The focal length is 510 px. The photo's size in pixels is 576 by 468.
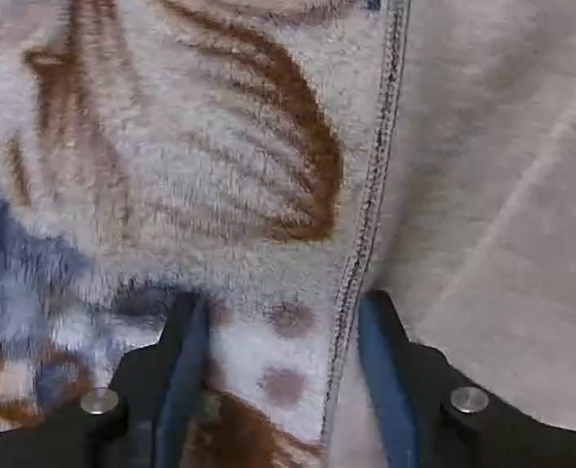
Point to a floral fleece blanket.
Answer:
[111,11]

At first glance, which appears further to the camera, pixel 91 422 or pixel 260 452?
pixel 260 452

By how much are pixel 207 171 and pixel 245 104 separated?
0.75 inches

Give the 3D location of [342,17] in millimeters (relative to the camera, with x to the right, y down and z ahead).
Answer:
(14, -54, 119)

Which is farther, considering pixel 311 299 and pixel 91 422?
pixel 311 299

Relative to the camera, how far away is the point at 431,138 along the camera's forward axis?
0.393ft

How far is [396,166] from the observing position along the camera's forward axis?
0.398 feet

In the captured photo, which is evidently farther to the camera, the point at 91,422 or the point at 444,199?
the point at 444,199

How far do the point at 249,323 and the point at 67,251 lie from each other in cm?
5.2

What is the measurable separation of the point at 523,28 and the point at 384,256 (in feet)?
0.229

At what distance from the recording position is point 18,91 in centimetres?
12.3

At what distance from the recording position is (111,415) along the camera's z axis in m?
0.074

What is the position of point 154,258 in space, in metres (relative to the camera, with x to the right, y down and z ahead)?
(-0.034, 0.007, 0.126)

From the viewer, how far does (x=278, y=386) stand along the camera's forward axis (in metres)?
0.127

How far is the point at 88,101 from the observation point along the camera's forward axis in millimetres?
122

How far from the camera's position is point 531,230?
12.0cm

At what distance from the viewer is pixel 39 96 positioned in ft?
0.402

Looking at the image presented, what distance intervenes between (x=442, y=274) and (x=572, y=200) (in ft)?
0.134
